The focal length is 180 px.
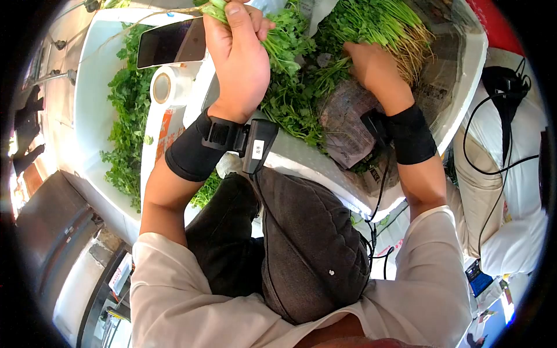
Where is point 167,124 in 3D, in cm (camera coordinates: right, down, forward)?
(-22.1, -9.2, 28.7)

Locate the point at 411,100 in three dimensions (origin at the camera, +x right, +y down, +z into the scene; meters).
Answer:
(0.198, -0.108, 0.201)

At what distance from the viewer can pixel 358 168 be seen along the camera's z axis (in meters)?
0.43

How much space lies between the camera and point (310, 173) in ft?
0.94

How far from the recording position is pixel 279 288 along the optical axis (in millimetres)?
162

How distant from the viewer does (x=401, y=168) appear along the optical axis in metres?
0.26

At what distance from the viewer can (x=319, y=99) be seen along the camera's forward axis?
1.245 feet

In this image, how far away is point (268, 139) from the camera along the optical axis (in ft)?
0.69

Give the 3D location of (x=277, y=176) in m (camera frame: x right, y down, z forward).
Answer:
(-0.005, 0.007, 0.268)

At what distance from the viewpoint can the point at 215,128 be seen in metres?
0.19

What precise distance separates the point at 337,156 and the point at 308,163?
0.404ft

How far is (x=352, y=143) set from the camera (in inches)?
14.85

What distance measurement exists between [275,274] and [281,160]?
166 millimetres

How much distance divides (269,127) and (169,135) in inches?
9.77

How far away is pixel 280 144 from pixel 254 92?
0.16m

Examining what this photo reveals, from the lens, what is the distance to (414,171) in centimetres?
22.8
